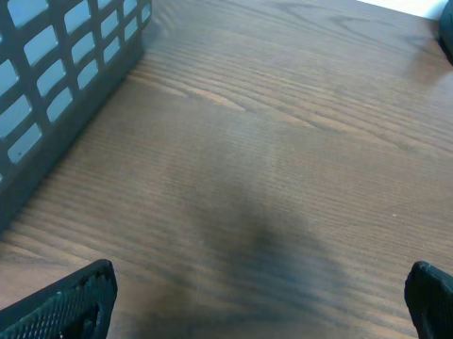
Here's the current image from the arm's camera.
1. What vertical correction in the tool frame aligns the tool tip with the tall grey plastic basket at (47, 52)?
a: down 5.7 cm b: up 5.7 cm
b
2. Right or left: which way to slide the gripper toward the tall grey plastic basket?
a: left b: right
a
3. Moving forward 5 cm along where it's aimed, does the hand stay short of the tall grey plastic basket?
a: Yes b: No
a
